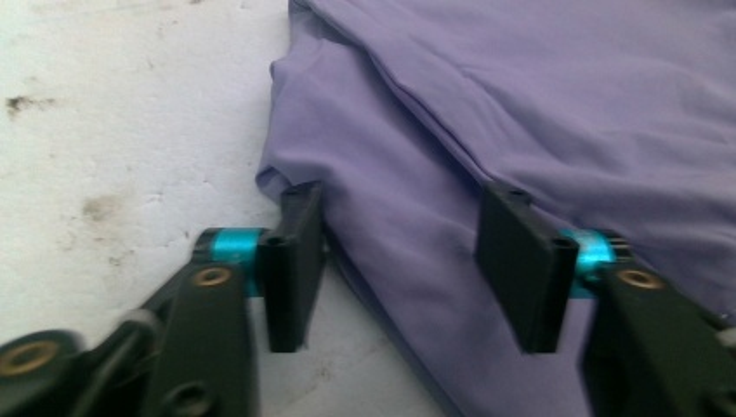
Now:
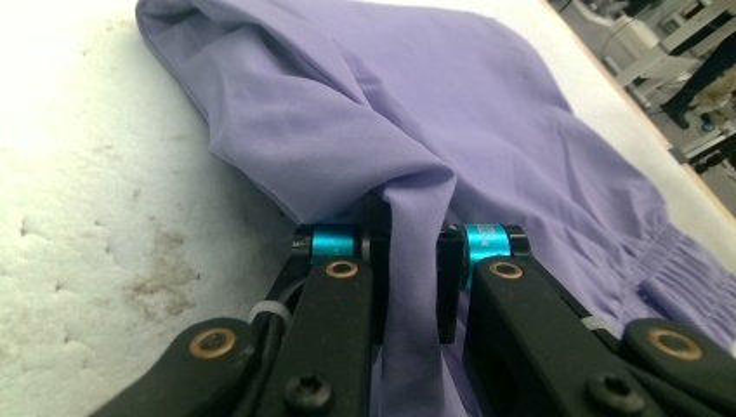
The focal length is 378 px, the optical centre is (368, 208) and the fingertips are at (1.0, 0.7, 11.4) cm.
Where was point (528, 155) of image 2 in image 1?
[697, 71]
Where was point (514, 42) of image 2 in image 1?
out of view
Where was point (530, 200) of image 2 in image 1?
[704, 116]
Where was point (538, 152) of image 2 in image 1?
[712, 65]
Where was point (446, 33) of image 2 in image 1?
out of view
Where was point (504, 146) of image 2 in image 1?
[663, 67]
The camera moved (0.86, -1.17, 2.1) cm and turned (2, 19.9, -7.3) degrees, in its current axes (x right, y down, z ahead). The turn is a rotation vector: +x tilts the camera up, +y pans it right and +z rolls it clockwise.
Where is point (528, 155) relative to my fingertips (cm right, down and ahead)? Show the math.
Same point in image 1: (697, 71)
Lens distortion: small
With the camera's turn undone = (697, 71) rotated by (-2, -19.9, 7.3) degrees = (523, 138)
Disparity in y = 138 - 155 = -17 px
Pixels from centre = 138 - 208 = -70 px
Depth = (focal length * move down - pixels from centre * move ahead) / disparity = (378 * (-1.17) - (-70) * 2.1) / (-17) = (-442.26 - (-147)) / (-17) = -295.26 / (-17) = 17.4 cm
Right of the camera = (x - centre x) * depth / focal length = (528 - 368) * 17.4 / 378 = 7.4 cm
Down from the camera = (y - centre y) * depth / focal length = (155 - 208) * 17.4 / 378 = -2.4 cm
From the fingertips = (right, down, depth) - fingertips = (7.4, -2.4, 17.4) - (1.0, 0.7, 11.4) = (6.4, -3.1, 6.0) cm
If I closed now, would that point be between the fingertips? no
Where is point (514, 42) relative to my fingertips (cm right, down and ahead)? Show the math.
Same point in image 1: out of view, so can't triangulate
Estimated depth ≈ 21.6 cm
Right of the camera = (x - centre x) * depth / focal length = (514 - 368) * 21.6 / 378 = 8.3 cm
Down from the camera = (y - centre y) * depth / focal length = (42 - 208) * 21.6 / 378 = -9.5 cm
From the fingertips = (right, down, depth) - fingertips = (8.3, -9.5, 21.6) - (1.0, 0.7, 11.4) = (7.3, -10.2, 10.2) cm
If I closed now, would that point be between the fingertips? no
